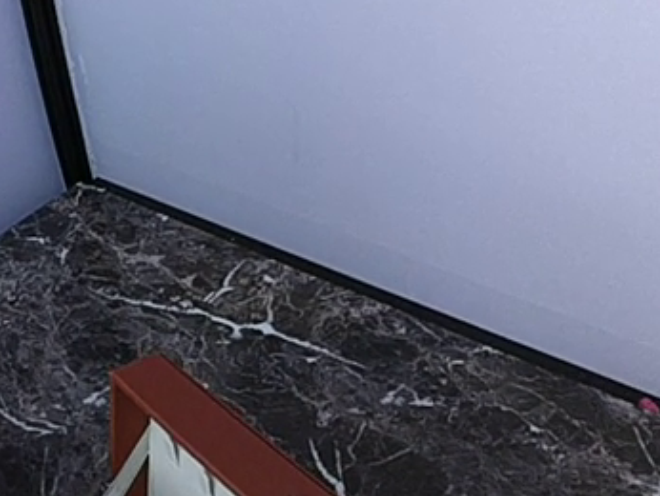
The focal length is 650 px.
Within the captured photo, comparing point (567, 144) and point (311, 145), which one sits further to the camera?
point (311, 145)

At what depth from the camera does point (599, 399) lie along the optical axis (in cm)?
52.2

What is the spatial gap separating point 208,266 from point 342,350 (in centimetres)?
17.8

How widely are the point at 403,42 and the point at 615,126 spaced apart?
178 mm

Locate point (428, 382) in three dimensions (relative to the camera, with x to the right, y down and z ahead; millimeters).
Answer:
(84, 113, 543)

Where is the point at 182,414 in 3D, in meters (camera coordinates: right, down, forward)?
(-0.057, 0.066, 0.246)

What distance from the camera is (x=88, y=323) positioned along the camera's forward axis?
1.943ft

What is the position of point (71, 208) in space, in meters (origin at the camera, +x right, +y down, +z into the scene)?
(-0.310, -0.047, 0.743)

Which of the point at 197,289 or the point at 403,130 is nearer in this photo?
the point at 403,130

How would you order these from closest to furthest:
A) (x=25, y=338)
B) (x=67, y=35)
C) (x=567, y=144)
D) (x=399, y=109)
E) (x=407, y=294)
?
(x=567, y=144) → (x=399, y=109) → (x=25, y=338) → (x=407, y=294) → (x=67, y=35)

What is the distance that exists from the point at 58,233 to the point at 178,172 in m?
0.157

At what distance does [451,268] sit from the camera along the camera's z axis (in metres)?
0.599

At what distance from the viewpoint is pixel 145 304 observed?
0.617 meters

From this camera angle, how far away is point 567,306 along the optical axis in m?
0.551

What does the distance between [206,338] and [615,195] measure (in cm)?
36.9

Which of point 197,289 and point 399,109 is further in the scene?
point 197,289

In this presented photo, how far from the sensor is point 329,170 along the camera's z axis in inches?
24.24

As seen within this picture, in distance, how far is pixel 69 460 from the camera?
0.470 m

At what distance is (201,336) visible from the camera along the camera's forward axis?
584 mm

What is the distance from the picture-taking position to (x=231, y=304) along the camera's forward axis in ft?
2.029

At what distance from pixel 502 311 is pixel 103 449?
14.54 inches

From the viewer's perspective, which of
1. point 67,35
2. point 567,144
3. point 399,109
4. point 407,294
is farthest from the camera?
point 67,35

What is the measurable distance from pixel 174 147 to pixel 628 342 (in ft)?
1.689
